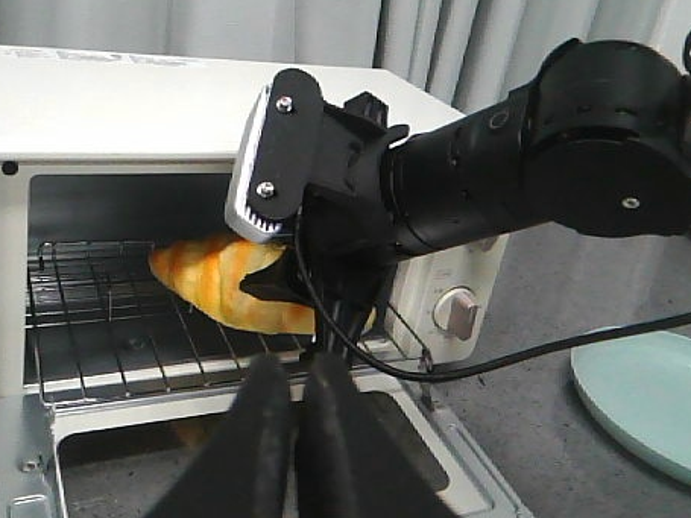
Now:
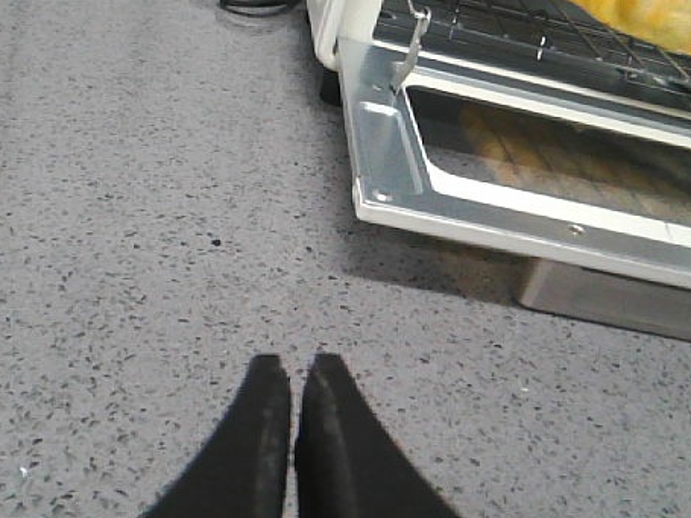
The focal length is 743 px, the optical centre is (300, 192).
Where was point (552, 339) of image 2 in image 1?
out of view
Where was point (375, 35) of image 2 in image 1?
[27, 381]
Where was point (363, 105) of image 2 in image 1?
[15, 502]
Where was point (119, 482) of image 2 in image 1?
out of view
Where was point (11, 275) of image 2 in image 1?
out of view
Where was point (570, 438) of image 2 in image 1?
out of view
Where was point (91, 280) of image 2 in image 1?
out of view
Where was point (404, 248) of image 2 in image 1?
out of view
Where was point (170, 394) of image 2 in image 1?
out of view
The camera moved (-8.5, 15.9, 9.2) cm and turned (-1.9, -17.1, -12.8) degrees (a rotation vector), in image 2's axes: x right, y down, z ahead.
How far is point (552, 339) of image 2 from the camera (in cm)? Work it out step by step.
In image 1: out of view, so can't triangulate
Depth ≈ 27.5 cm
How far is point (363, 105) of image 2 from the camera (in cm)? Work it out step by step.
In image 1: (15, 502)
Lens distortion: small
With the camera's turn undone = (15, 502) rotated by (1.9, 17.1, 12.8) degrees = (197, 411)
Parallax in y = 411 − 105 = 306 px
Pixels from centre = 411 − 192 = 219 px
Depth = (focal length × move down − pixels from centre × move ahead) ÷ parallax = (743 × 15.9 − 219 × 9.2) ÷ 306 = (11813.7 − 2014.8) ÷ 306 = 9798.9 ÷ 306 = 32.0 cm
